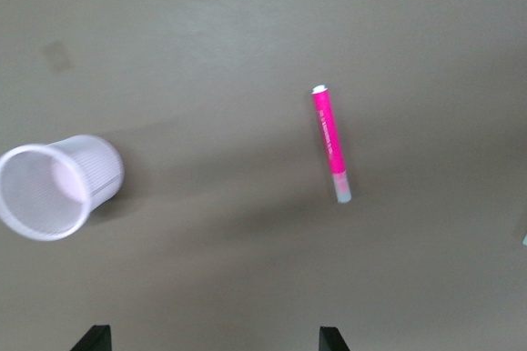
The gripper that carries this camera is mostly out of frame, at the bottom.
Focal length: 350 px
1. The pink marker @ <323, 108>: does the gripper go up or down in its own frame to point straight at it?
Up.
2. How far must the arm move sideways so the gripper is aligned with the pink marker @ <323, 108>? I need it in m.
Right: 0.100 m.
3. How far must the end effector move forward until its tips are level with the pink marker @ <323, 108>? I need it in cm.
22.1 cm.
